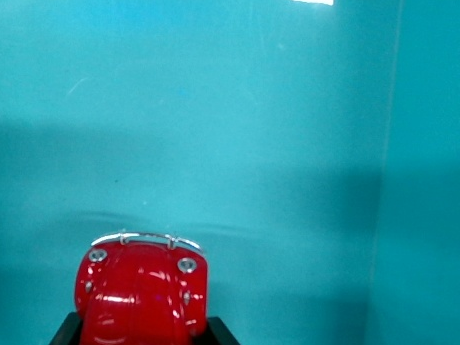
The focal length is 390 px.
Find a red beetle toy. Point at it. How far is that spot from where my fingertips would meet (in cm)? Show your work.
Where the fingertips would meet: at (148, 333), depth ≈ 16.4 cm
Red beetle toy: at (142, 281), depth ≈ 12.7 cm
Forward = object depth − fingertip depth = 12.7 − 16.4 = -3.7 cm
Right of the fingertips ≈ 0.0 cm
Down from the fingertips ≈ -3.1 cm
Straight-line distance = √(forward² + right² + down²) = √((-3.7)² + 0.0² + (-3.1)²) = 4.8 cm
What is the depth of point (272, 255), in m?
0.20
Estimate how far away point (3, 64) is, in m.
0.17
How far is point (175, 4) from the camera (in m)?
0.17
